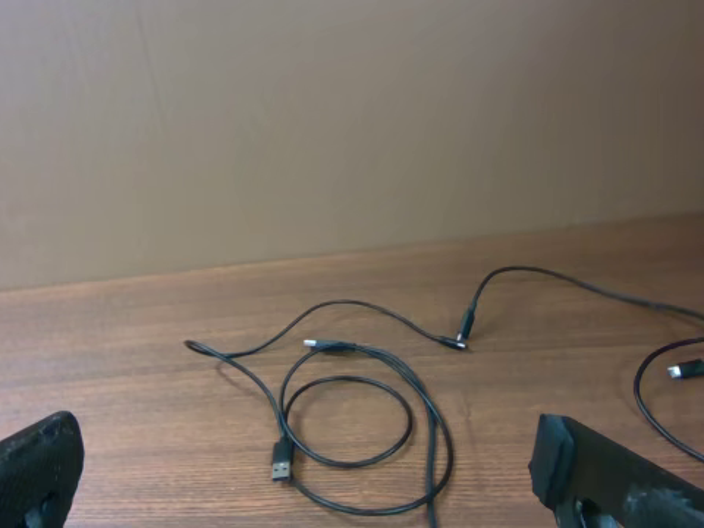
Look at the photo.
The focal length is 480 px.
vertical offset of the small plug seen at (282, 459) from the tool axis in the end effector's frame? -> down 18.2 centimeters
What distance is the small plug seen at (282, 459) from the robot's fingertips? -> 24.6 centimeters
